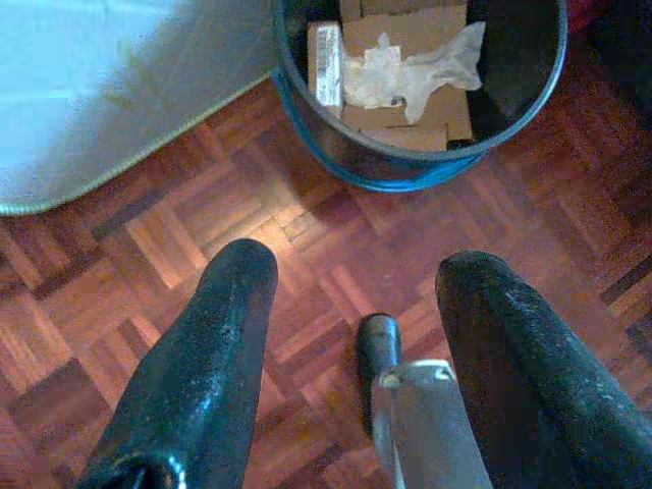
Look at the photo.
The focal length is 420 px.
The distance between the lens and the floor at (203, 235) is 64.1 cm.
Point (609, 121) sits 65.1 cm from the camera.
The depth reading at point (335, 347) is 63.9 cm.
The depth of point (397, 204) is 64.6 cm.
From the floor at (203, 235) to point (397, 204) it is 30.6 cm.
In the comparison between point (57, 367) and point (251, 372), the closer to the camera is point (251, 372).
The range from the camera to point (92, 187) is 58.3 cm.
